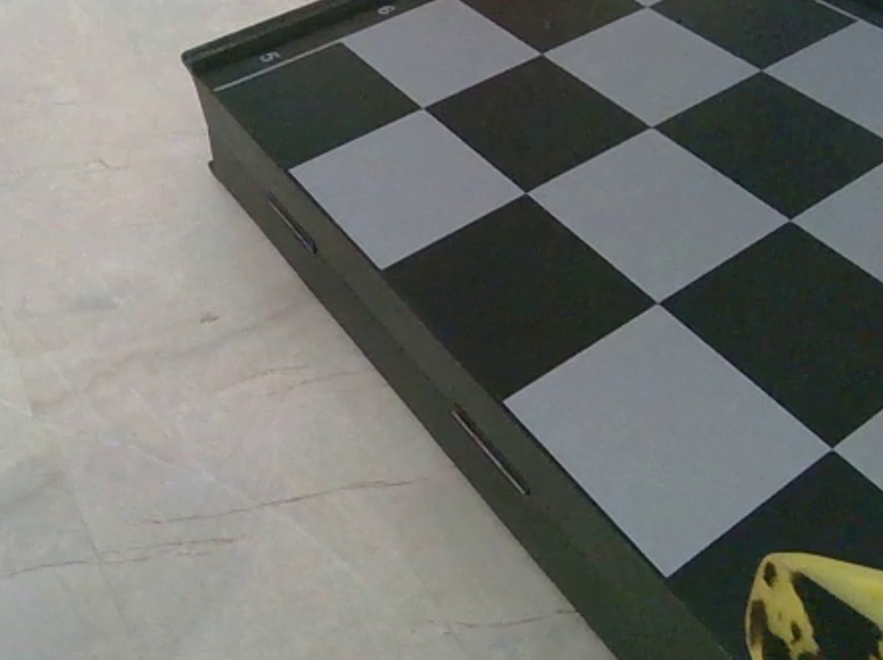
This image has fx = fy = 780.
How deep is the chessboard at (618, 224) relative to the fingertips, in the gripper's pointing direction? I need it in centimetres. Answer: About 9.4 cm along the axis.
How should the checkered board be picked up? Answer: Hold it by its sides and keep it level
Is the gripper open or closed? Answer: Can't tell; too little of it is clearly visible
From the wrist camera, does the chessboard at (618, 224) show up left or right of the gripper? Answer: Right, judging by the image.
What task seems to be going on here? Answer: Possibly handling or moving a chessboard
